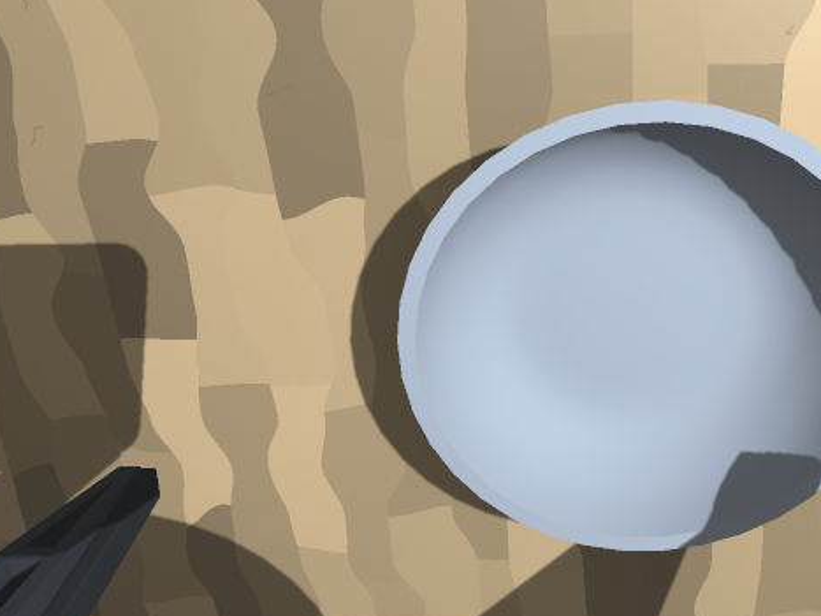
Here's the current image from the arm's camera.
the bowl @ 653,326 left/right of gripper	right
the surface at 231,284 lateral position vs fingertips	left by 5.4 centimetres
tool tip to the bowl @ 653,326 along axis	3.6 centimetres
